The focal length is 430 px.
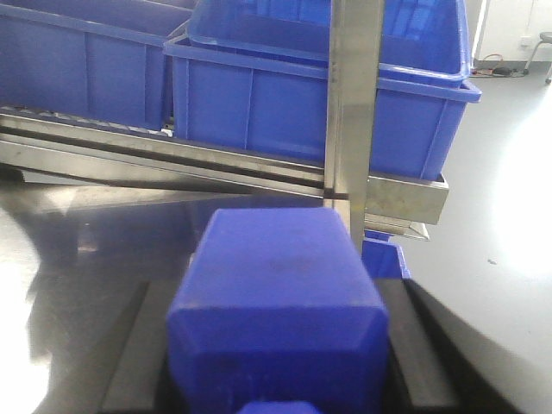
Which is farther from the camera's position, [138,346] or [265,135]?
[265,135]

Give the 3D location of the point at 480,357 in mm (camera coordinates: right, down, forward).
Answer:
(40, 32, 84)

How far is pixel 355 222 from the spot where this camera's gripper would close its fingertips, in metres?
0.547

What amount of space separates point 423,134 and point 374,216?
154mm

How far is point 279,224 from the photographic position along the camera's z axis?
111mm

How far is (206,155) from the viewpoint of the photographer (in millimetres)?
689

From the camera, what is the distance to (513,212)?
6.340 feet

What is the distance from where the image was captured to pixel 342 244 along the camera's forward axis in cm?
10.0

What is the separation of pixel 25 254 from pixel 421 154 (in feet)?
1.852

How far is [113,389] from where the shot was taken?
0.081 m

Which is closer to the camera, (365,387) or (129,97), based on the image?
(365,387)

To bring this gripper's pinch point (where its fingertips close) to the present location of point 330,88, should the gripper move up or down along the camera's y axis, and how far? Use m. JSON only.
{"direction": "up", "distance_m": 0.171}

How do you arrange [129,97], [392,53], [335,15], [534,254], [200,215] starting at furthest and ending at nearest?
1. [534,254]
2. [392,53]
3. [129,97]
4. [200,215]
5. [335,15]

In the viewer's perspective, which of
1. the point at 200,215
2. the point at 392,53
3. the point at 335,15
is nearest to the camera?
the point at 335,15

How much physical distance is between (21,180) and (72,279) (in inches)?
12.67

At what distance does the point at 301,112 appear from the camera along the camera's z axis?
0.669m

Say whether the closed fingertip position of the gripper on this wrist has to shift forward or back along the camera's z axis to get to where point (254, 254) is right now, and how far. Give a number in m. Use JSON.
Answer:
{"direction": "back", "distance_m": 0.024}

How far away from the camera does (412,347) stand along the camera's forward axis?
105 millimetres

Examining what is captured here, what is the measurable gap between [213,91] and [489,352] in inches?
24.83

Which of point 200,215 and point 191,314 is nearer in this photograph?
point 191,314

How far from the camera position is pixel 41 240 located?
0.543 meters

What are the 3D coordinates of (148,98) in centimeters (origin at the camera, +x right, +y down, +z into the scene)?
(-21.5, -16.2, 74.0)

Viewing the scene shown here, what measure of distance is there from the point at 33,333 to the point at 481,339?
0.425m

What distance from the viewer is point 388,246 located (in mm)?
1034

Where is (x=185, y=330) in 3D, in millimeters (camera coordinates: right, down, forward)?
(-16, 24, 76)

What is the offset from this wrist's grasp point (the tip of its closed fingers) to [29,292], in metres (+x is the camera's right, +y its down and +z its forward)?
(-0.256, 0.074, 0.334)

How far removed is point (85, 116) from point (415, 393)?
0.778 metres
